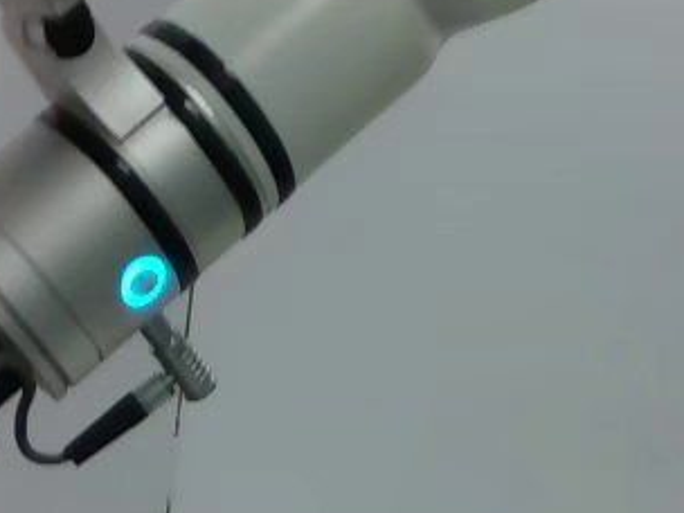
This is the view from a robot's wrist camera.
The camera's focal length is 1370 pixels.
Operator: What's the camera depth reading for the spot at pixel (646, 192)? Tell me briefly.
Robot: Maybe 88.0 cm.
Operator: How far off is the spot at pixel (617, 289) from whoever took this picture? Tell me briefly.
Robot: Approximately 88.0 cm.
Operator: I'm checking: the spot at pixel (223, 430) further than 200 cm from the camera?
Robot: No.
Operator: How far off is the spot at pixel (381, 403) from whoever took this picture? Tell me briefly.
Robot: Around 91.8 cm.
Operator: Give me the depth of the spot at pixel (489, 275). Tell me briefly.
Robot: Its depth is about 90.4 cm.
